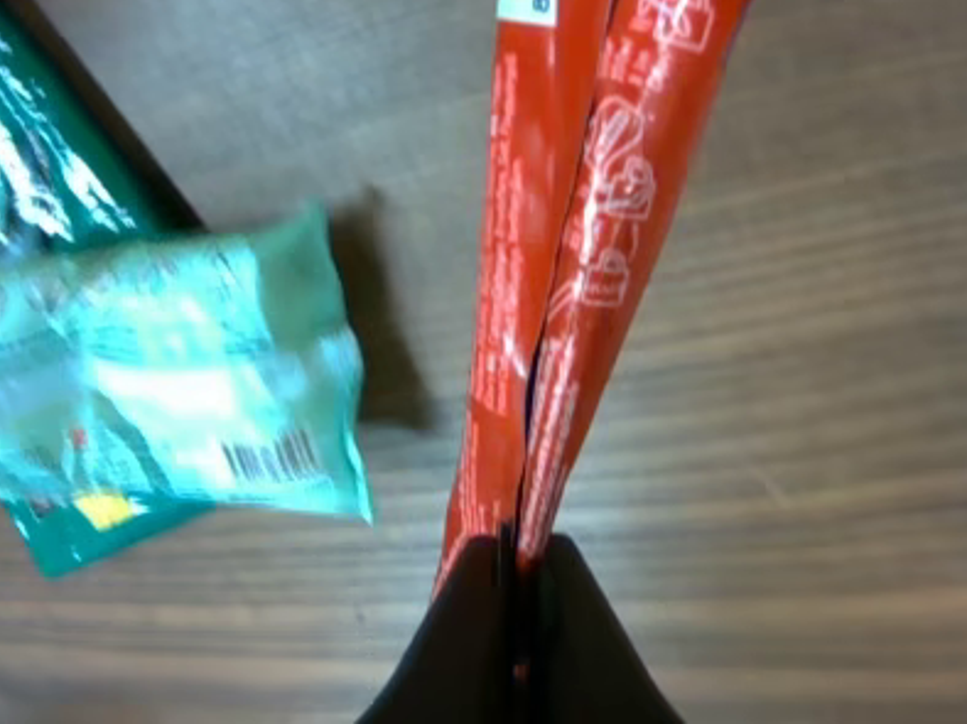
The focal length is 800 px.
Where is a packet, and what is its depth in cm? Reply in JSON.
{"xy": [150, 359], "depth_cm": 19.8}
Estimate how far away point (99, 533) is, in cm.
26.3
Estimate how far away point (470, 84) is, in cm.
18.5
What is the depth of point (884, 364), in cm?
17.5
